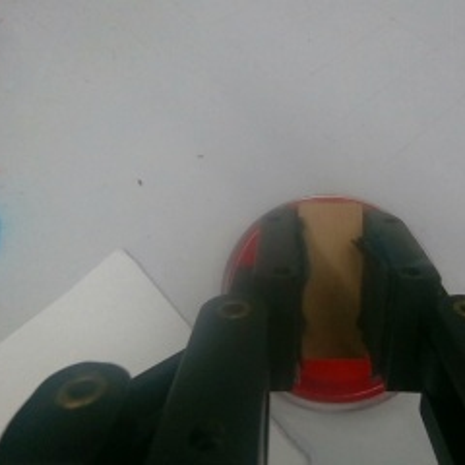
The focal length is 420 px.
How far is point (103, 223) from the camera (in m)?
0.18
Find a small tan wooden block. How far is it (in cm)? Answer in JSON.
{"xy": [332, 217], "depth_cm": 9.7}
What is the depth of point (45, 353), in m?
0.15
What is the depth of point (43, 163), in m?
0.19
